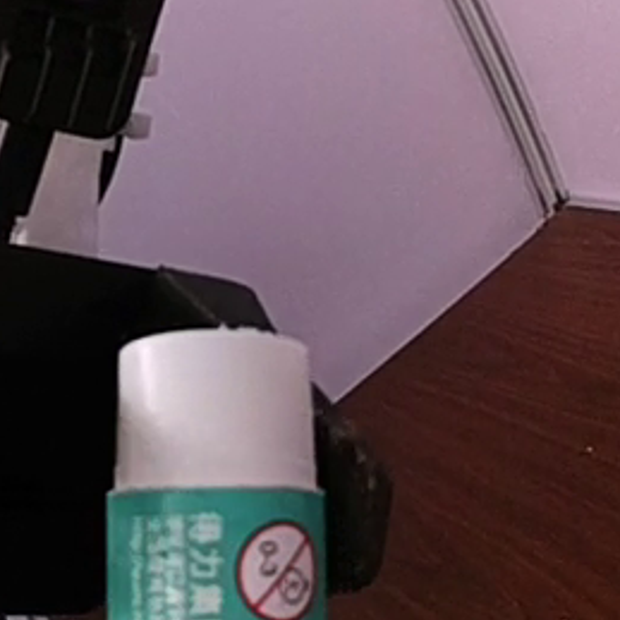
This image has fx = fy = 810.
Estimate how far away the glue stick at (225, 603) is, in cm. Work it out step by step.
True size: about 2.1 cm
Edge pixels: (108, 603), (324, 603)
Size in the image = 324 - 108 = 216 px
Depth = focal length * true size / size in the image = 810 * 2.1 / 216 = 7.9 cm
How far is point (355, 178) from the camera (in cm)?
81.5
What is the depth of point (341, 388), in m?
0.848
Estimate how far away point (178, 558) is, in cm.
7.3
